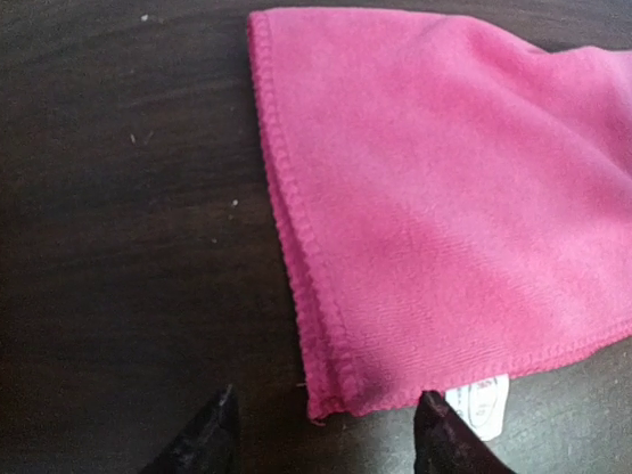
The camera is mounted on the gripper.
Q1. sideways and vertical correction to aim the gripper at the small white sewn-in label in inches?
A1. right by 2.1 inches, down by 0.8 inches

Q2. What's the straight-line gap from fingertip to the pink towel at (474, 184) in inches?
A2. approximately 3.5 inches

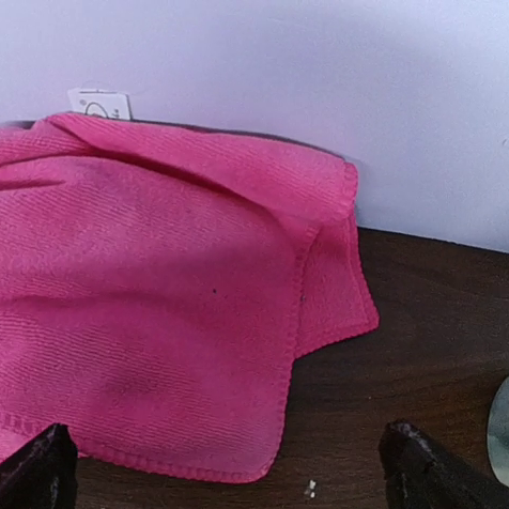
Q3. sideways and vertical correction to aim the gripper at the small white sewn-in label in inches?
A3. left by 2.0 inches, up by 3.6 inches

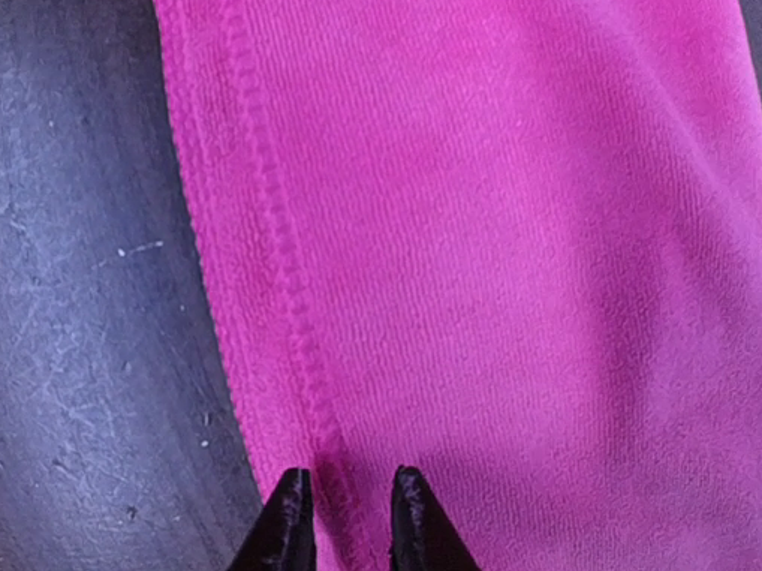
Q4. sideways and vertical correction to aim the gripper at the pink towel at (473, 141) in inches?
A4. right by 0.9 inches, up by 2.4 inches

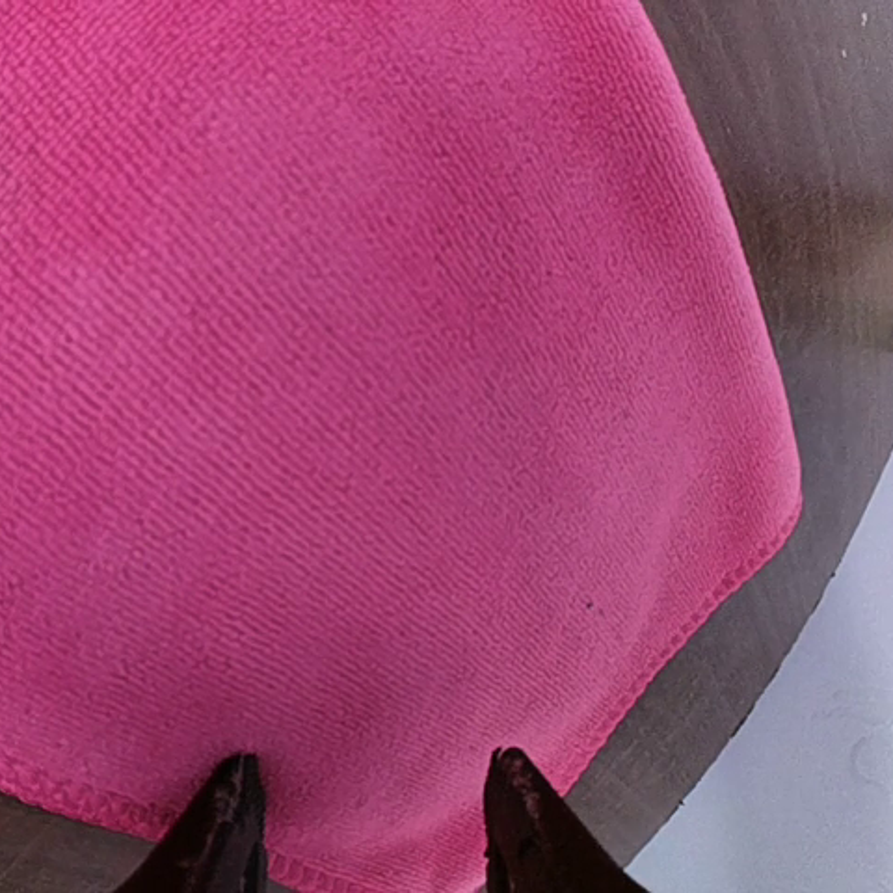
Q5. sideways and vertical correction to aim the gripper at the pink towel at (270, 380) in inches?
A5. left by 0.5 inches, up by 2.5 inches

